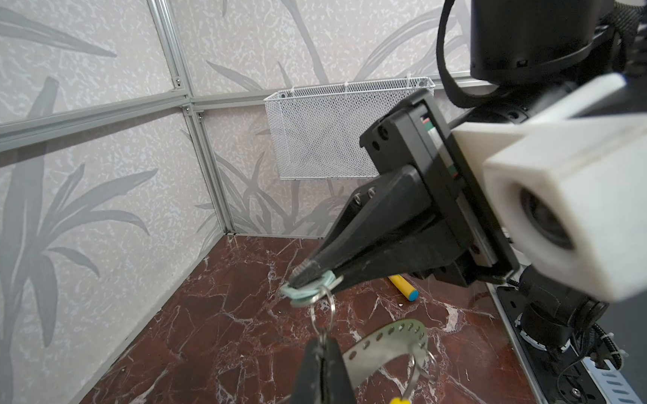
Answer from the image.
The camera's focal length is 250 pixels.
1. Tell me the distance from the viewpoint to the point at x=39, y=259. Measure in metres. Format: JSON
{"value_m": 0.401}
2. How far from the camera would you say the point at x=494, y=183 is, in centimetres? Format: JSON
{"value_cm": 7.3}
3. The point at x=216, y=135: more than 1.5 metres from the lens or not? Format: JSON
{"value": false}
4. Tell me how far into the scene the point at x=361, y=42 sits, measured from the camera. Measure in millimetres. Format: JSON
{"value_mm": 570}
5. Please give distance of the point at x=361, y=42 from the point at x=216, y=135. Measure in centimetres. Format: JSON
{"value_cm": 44.9}
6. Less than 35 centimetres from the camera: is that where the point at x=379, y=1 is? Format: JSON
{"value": false}
